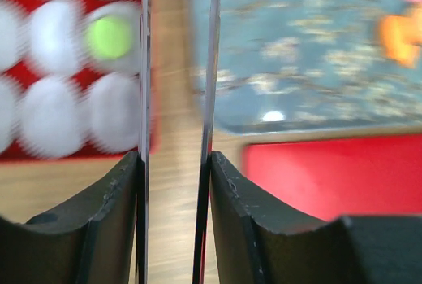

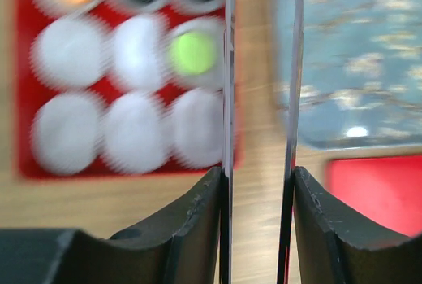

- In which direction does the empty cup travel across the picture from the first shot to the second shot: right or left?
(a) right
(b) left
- a
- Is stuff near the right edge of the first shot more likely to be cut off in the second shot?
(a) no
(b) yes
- b
